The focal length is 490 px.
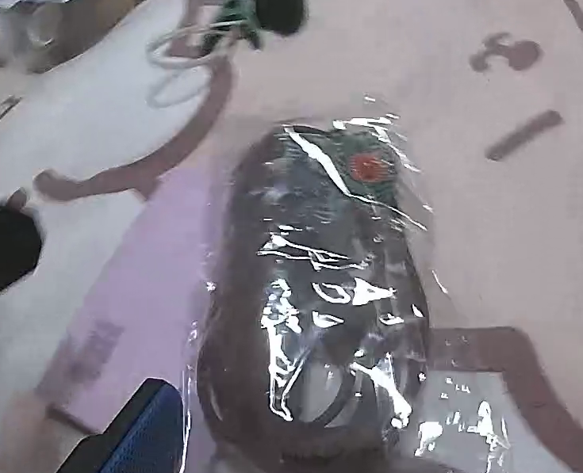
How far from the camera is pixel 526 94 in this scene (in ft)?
0.548

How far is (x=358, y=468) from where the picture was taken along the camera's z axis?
103 millimetres

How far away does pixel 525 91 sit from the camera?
0.551 ft

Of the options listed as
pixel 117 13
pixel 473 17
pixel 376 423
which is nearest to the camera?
pixel 376 423

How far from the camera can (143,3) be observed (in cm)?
30.2

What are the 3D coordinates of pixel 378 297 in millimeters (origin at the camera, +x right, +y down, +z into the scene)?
(20, 14, 112)

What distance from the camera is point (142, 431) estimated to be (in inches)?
3.72

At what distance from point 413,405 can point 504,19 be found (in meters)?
0.190

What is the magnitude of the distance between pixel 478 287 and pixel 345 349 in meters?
0.044

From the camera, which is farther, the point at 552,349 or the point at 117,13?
the point at 117,13

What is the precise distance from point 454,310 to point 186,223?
0.302 ft

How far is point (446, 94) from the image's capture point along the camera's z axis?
0.175 m

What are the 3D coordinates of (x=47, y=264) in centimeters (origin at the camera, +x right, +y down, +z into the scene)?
(-9.4, 1.0, 17.0)

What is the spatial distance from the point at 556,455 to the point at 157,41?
0.874 ft

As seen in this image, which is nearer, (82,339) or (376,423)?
(376,423)

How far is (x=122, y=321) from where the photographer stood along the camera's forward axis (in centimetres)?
14.6

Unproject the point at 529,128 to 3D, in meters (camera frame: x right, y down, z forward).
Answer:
(0.083, -0.039, 0.156)

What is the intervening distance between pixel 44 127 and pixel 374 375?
210 millimetres

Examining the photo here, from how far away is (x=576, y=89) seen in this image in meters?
0.164

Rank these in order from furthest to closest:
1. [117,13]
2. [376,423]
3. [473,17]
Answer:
[117,13] > [473,17] > [376,423]

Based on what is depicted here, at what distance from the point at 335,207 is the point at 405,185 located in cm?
3.6

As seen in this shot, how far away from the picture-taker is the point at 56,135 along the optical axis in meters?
0.220
